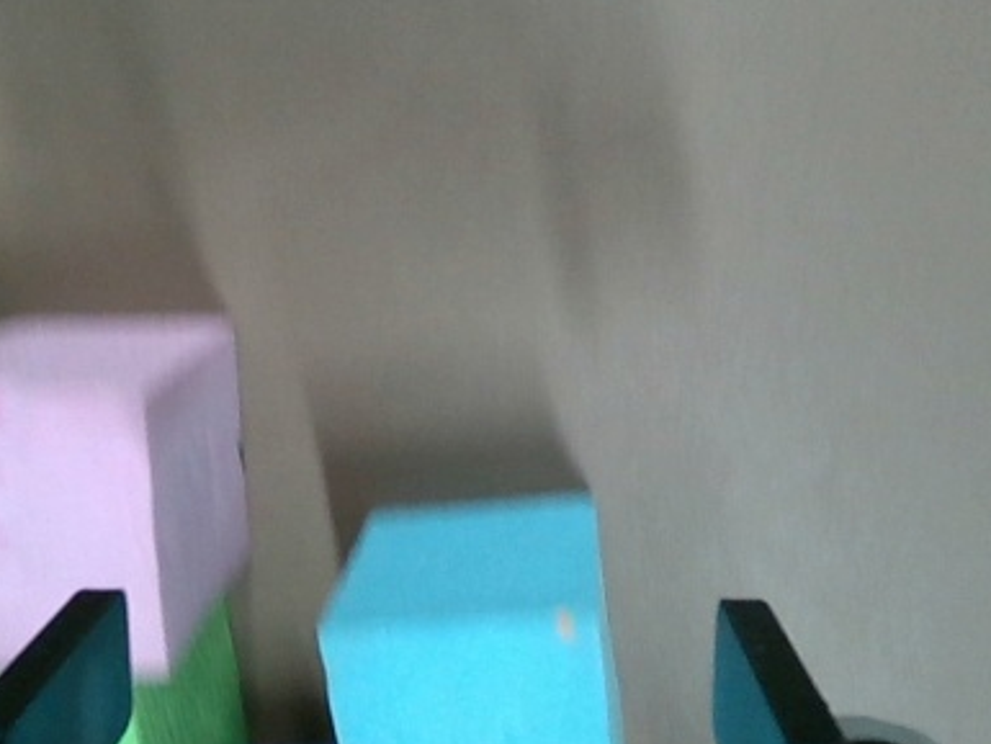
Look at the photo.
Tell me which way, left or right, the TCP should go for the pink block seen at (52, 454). Left
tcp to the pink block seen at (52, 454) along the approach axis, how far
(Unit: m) Approx. 0.035 meters
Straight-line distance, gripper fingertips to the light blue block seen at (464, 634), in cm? Approx. 3.5 centimeters
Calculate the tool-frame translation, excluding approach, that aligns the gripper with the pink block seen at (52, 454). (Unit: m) Left by 0.076 meters, then up by 0.023 meters
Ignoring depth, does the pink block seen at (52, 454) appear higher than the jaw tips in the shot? Yes
